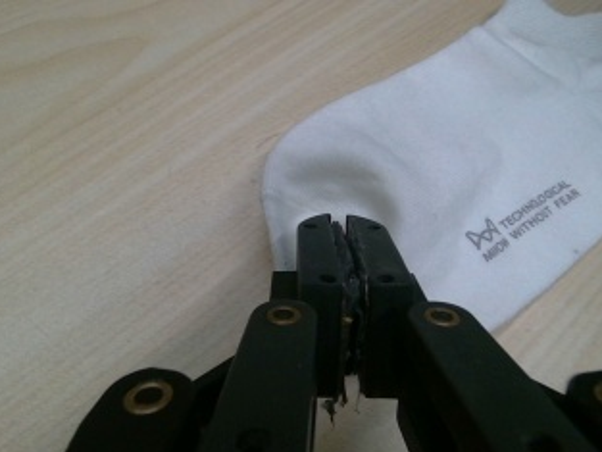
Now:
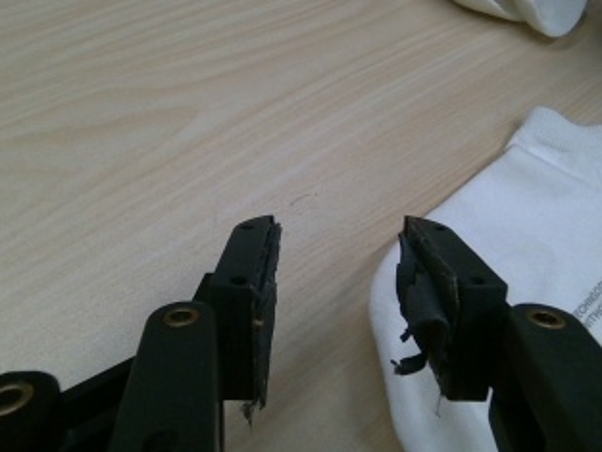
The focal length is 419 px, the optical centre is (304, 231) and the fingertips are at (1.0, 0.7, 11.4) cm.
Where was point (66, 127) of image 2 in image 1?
out of view
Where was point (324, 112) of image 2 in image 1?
[297, 35]
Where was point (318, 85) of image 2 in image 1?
[290, 3]
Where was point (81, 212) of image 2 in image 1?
[12, 169]
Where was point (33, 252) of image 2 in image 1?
out of view
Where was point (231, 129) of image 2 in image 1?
[187, 62]
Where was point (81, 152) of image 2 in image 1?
[9, 99]
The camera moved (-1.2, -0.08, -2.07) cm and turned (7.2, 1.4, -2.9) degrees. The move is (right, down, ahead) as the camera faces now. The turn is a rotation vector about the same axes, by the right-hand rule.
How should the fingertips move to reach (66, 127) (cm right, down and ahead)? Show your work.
Same point in image 1: out of view, so can't triangulate
Depth ≈ 15.8 cm
Right of the camera = (x - centre x) · depth / focal length = (66 - 304) · 15.8 / 419 = -9.0 cm
Down from the camera = (y - centre y) · depth / focal length = (127 - 231) · 15.8 / 419 = -3.9 cm
From the fingertips = (right, down, depth) - fingertips = (-9.0, -3.9, 15.8) - (1.0, 0.7, 11.4) = (-10.0, -4.6, 4.4) cm
Would the fingertips close on that exact spot? no
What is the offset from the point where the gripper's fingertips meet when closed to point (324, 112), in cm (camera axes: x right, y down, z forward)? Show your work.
Same point in image 1: (297, 35)
Lens distortion: small
Corrected for the turn = (297, 35) rotated by (-7.2, -1.4, 2.9) degrees = (295, 95)
Parallax in x = 295 - 324 = -29 px
Pixels from centre = 295 - 304 = -9 px
Depth = (focal length · move right - pixels from centre · move ahead) / parallax = (419 · (-1.2) - (-9) · (-2.07)) / (-29) = (-502.8 - 18.63) / (-29) = -521.43 / (-29) = 18.0 cm
Right of the camera = (x - centre x) · depth / focal length = (324 - 304) · 18.0 / 419 = 0.9 cm
Down from the camera = (y - centre y) · depth / focal length = (112 - 231) · 18.0 / 419 = -5.1 cm
From the fingertips = (right, down, depth) - fingertips = (0.9, -5.1, 18.0) - (1.0, 0.7, 11.4) = (-0.1, -5.8, 6.6) cm
Would the fingertips close on that exact spot? no
